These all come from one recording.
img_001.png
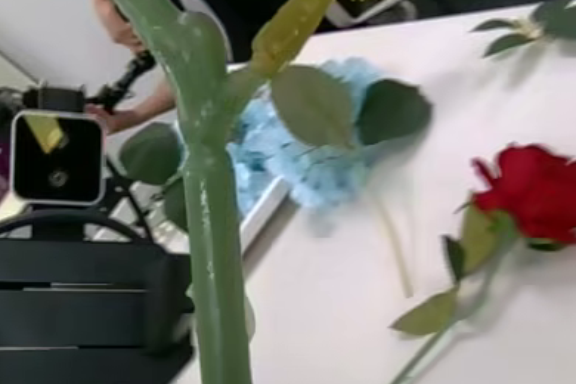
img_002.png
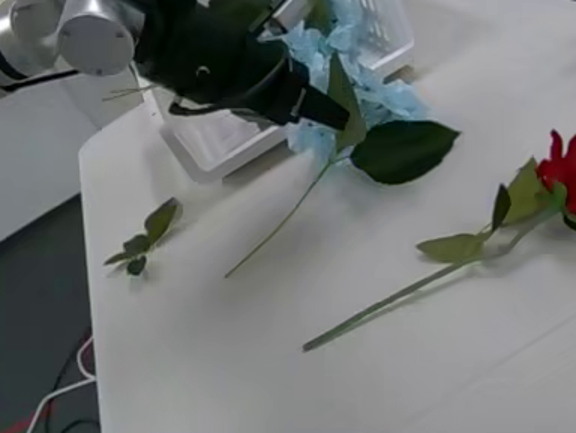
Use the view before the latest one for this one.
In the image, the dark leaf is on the right.
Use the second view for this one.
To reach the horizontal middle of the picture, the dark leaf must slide left.
